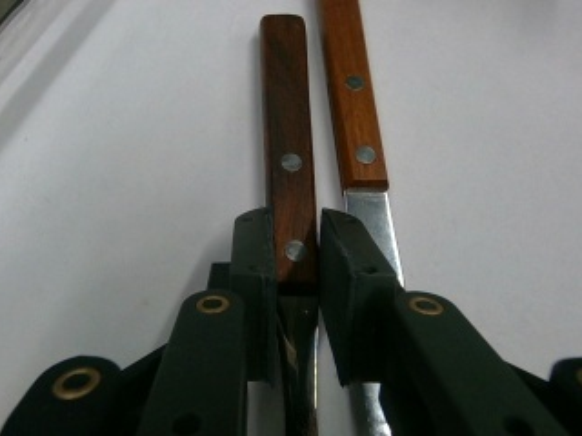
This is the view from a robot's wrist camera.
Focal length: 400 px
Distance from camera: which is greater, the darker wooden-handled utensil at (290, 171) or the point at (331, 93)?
The point at (331, 93).
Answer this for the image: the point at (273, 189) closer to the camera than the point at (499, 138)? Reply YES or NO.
YES.
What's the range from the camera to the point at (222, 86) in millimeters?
133 mm.
